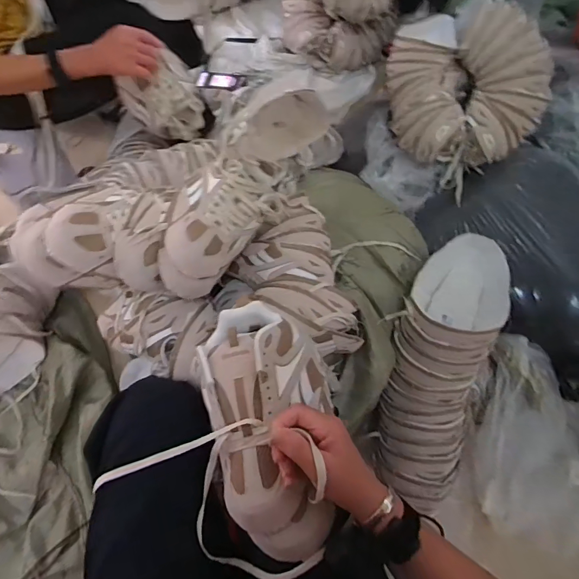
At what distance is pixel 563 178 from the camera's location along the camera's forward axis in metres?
1.05

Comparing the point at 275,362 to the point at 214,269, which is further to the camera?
the point at 214,269

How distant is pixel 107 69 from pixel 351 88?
85.5cm

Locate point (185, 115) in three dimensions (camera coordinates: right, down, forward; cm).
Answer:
(-22.8, -38.2, 87.4)

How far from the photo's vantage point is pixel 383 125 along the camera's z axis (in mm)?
1087

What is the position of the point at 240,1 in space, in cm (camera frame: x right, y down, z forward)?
(-17.2, -101.8, 140.7)

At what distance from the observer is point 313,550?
1.353ft

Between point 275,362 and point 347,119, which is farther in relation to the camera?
point 347,119

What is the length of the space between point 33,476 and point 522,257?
114.4 centimetres

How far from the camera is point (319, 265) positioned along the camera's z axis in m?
0.70

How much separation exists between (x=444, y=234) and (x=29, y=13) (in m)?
1.06

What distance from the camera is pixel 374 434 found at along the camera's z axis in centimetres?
81.3

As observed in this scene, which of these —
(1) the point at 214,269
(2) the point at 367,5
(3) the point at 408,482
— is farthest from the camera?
(2) the point at 367,5

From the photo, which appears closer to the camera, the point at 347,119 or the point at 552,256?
the point at 552,256

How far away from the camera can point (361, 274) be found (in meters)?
0.79

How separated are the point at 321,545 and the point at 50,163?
37.71 inches

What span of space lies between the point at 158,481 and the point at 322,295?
0.35 m

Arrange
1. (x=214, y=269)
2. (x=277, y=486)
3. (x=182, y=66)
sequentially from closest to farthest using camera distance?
(x=277, y=486) → (x=214, y=269) → (x=182, y=66)

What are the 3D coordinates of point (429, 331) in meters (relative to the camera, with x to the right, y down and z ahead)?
(0.245, 0.074, 0.696)

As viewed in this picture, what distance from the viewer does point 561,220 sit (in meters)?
1.17

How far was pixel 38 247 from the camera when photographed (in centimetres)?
58.4

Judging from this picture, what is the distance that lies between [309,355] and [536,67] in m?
0.89

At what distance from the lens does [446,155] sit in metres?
1.01
